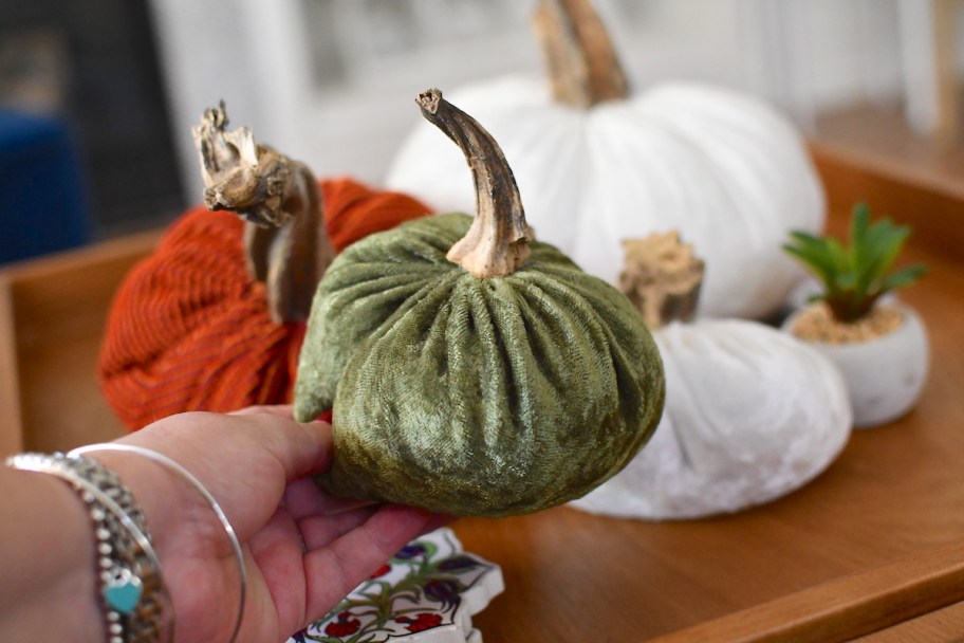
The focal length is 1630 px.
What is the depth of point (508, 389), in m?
0.550
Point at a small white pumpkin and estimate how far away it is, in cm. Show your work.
Pixel: (729, 422)
Edge pixels: (598, 513), (825, 356)
Size in the image = sqrt((825 - 598)**2 + (513 - 356)**2) = 276 px
True size ~ 10.9 cm
Depth = focal length * true size / size in the image = 1630 * 10.9 / 276 = 64.4 cm
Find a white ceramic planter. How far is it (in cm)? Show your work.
Pixel: (882, 369)
Edge pixels: (849, 392), (926, 336)
Size in the image = sqrt((926 - 849)**2 + (392 - 336)**2) = 95 px
True size ~ 4.1 cm
Depth = focal length * true size / size in the image = 1630 * 4.1 / 95 = 70.3 cm
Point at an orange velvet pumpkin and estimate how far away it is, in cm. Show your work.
Pixel: (217, 312)
Edge pixels: (109, 398), (388, 191)
Size in the image = sqrt((388 - 109)**2 + (398 - 191)**2) = 347 px
True size ~ 14.8 cm
Depth = focal length * true size / size in the image = 1630 * 14.8 / 347 = 69.5 cm
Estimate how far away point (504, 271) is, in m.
0.576
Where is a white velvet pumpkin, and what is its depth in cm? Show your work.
Pixel: (641, 179)
Edge pixels: (412, 134), (821, 217)
Size in the image = sqrt((821 - 412)**2 + (217 - 134)**2) = 417 px
True size ~ 19.9 cm
Depth = focal length * true size / size in the image = 1630 * 19.9 / 417 = 77.8 cm
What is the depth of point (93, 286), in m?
0.943
